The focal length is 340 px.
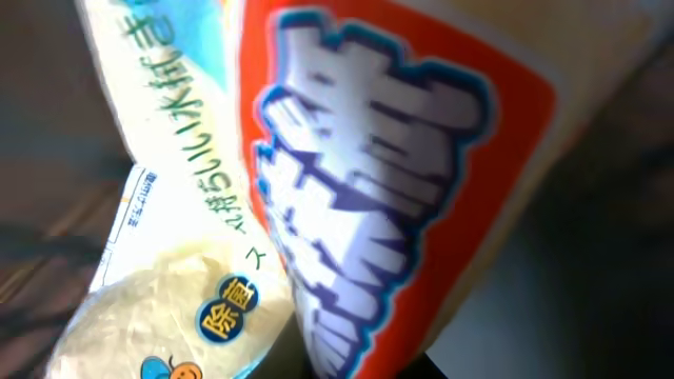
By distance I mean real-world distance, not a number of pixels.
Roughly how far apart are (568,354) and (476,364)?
0.052 m

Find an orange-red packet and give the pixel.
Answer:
(401,178)

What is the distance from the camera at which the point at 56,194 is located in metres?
0.318

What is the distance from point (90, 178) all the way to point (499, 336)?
0.363m

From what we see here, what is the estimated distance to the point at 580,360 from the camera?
0.192 meters

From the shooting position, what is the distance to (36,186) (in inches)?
12.56

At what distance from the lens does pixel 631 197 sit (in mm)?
201

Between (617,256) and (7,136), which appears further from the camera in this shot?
(7,136)

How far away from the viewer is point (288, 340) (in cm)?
6.9

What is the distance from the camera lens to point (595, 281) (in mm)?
197

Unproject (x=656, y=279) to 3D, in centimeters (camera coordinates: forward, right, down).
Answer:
(19.1, 17.9, 5.0)

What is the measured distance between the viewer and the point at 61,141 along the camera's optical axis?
322 millimetres

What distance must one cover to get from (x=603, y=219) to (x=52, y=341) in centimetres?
42.6

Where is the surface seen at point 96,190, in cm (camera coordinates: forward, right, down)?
(31.6, -22.7, 0.0)

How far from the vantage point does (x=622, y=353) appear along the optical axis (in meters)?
0.188

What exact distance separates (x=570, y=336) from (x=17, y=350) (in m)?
0.423

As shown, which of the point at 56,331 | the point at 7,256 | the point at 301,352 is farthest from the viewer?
the point at 7,256

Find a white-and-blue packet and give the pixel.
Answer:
(179, 222)

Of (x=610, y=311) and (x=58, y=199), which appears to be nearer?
(x=610, y=311)
